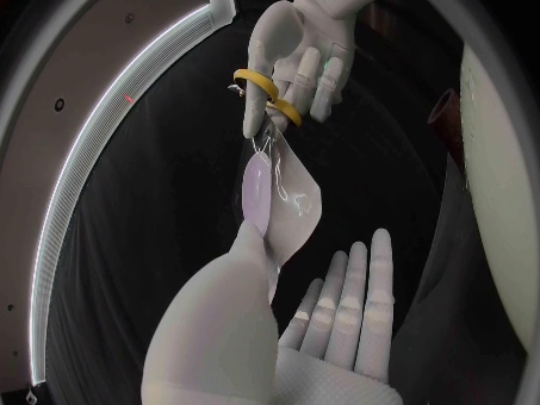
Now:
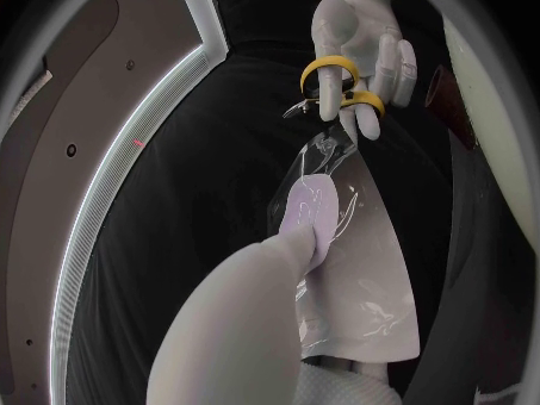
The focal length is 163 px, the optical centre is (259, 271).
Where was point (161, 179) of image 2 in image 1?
[149, 138]
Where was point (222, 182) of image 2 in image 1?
[212, 149]
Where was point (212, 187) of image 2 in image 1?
[201, 153]
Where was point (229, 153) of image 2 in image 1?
[222, 119]
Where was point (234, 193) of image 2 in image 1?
[223, 162]
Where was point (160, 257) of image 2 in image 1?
[143, 220]
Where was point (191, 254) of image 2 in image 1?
[174, 219]
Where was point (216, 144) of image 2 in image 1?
[210, 109]
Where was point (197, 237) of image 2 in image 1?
[182, 203]
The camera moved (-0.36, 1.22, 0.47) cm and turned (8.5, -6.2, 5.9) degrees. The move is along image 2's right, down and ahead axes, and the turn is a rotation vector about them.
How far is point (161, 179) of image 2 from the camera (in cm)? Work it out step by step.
In image 1: (149, 138)
Lens distortion: too large to triangulate
Depth ≈ 67.7 cm
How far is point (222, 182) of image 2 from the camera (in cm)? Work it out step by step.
In image 1: (212, 149)
Lens distortion: too large to triangulate
Depth ≈ 58.9 cm
